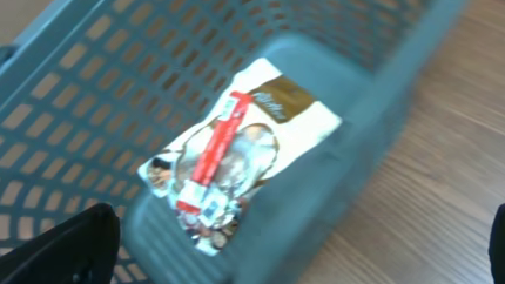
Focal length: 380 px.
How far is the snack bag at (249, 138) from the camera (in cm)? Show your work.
Actual size ≈ 21.2 cm
Endpoints: (176, 211), (300, 88)
Size in pixels = sqrt((300 - 176)^2 + (211 - 88)^2) = 175 px
Depth = focal length * actual size / size in pixels = 380 * 21.2 / 175 = 46.0 cm
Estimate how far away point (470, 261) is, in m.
0.403
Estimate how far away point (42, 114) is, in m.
0.359
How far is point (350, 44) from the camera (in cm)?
45.1
